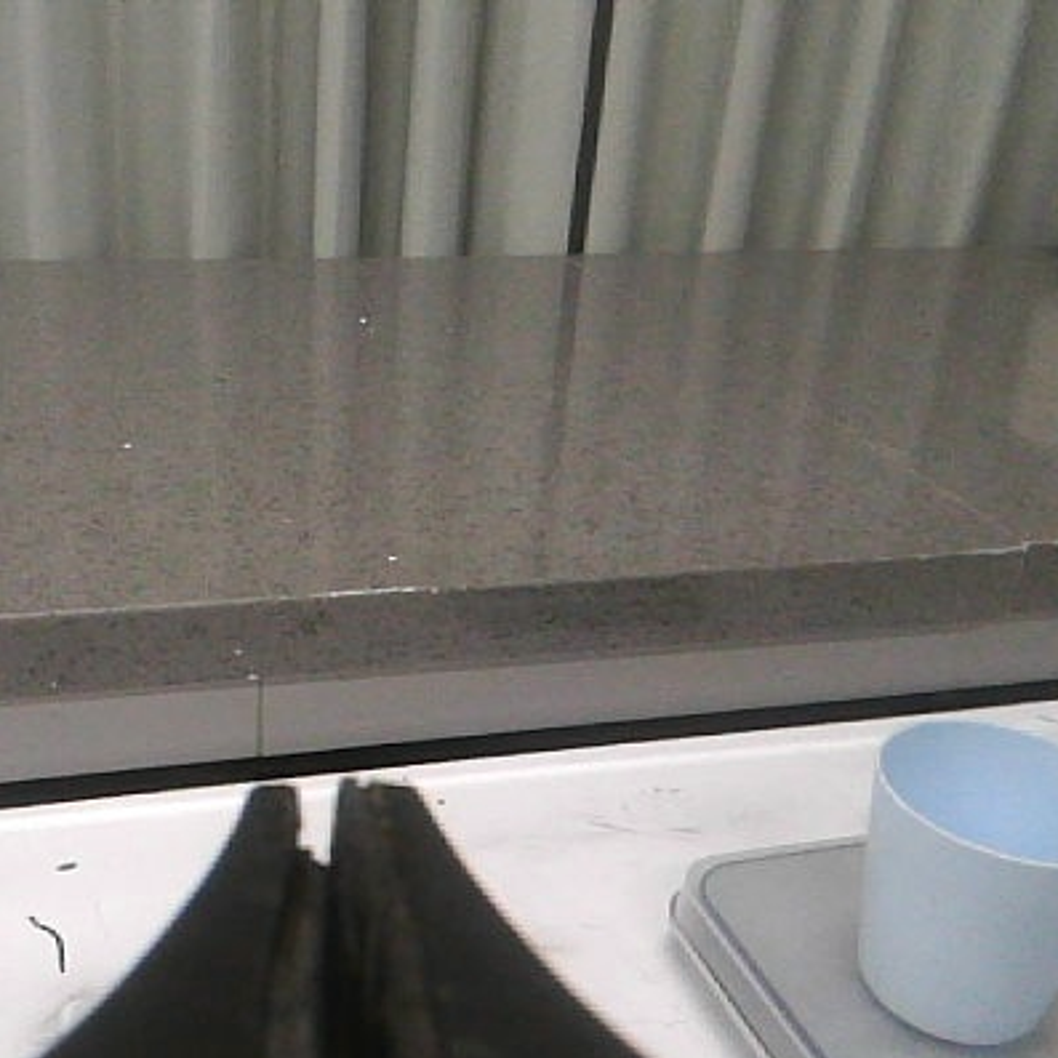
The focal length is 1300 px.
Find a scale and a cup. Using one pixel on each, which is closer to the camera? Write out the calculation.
Scale: at (819, 1027), depth ≈ 42.4 cm
Cup: at (992, 883), depth ≈ 37.9 cm
Compare the depths: 37.9 < 42.4
Answer: cup
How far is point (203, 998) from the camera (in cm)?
8.2
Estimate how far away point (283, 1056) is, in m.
0.08
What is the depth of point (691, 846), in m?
0.57
